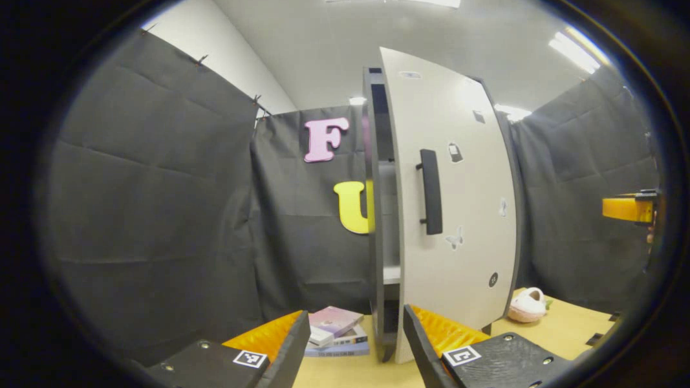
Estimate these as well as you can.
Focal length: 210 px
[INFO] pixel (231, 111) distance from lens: 1.050 m
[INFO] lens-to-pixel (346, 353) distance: 0.472 m
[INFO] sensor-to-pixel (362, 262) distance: 0.991 m
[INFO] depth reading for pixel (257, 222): 1.088 m
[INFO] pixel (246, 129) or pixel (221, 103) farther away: pixel (246, 129)
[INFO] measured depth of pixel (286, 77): 2.477 m
